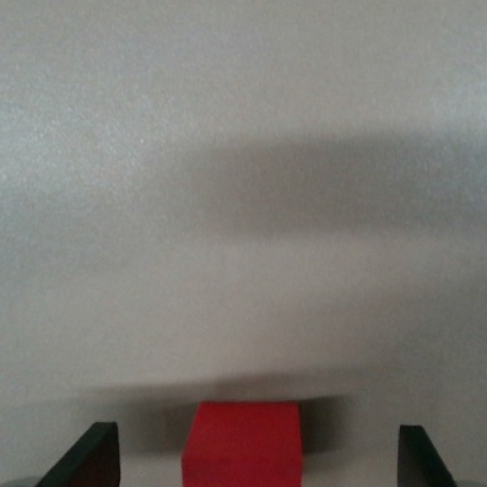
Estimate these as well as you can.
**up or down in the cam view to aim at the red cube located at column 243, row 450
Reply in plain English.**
Pointing the TCP at the red cube located at column 243, row 450 means moving it in the image up.

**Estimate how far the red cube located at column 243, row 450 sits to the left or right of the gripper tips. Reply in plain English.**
The side offset from the fingertips to the red cube located at column 243, row 450 works out to 3 millimeters left.

